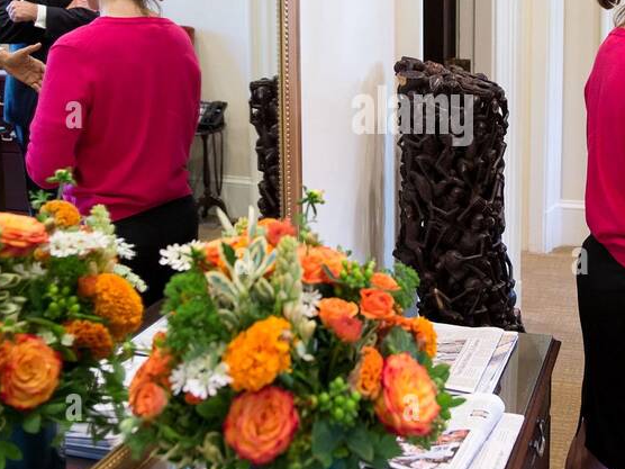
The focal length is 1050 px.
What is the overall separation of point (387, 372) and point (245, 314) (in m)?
0.16

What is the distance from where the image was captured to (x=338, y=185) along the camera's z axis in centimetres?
252

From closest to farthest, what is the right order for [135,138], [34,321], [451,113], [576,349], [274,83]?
1. [34,321]
2. [135,138]
3. [274,83]
4. [451,113]
5. [576,349]

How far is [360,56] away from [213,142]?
1.02 m

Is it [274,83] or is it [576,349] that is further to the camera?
[576,349]

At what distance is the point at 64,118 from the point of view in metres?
1.33

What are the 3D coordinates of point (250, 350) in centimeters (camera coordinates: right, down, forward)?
(-6, 12, 107)

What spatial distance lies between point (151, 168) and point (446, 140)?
1.26 m

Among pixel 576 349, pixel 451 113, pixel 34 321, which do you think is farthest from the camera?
pixel 576 349

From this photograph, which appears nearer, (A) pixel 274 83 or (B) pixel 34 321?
(B) pixel 34 321

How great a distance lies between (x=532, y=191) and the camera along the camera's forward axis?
551cm

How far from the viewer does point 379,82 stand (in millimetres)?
2741

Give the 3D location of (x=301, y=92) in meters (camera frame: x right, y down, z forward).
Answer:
(-0.02, -0.30, 2.24)

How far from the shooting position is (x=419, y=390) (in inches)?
43.3

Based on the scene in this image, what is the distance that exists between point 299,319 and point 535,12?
4573mm

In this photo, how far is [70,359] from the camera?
1.18 meters

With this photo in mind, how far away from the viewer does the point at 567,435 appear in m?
3.39

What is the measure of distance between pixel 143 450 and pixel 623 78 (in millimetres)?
1139

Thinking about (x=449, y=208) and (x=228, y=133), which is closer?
(x=228, y=133)

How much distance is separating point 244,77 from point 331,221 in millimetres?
856

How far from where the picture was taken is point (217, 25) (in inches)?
63.6

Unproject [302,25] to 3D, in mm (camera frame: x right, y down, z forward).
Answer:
(-20, -450, 2238)

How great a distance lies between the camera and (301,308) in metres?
1.12
